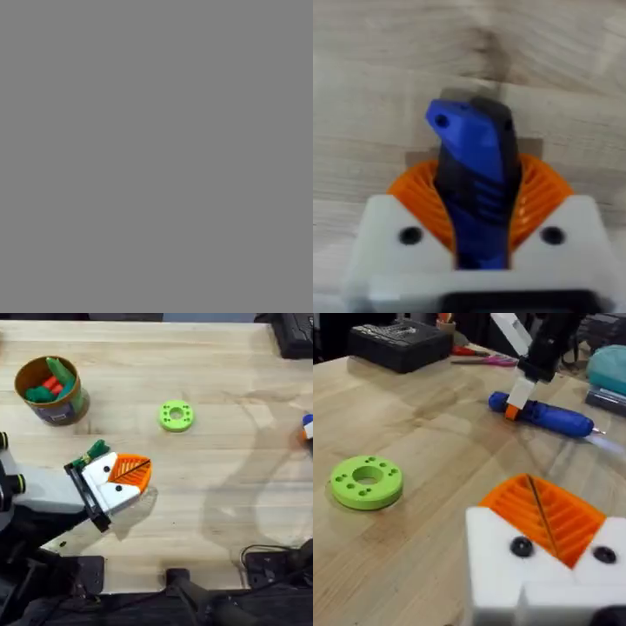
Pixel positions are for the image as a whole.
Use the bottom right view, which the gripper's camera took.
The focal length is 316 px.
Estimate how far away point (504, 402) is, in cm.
62.7
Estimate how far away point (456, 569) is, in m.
0.334
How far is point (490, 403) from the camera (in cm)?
63.7
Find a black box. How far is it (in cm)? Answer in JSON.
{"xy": [400, 344], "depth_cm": 69.8}
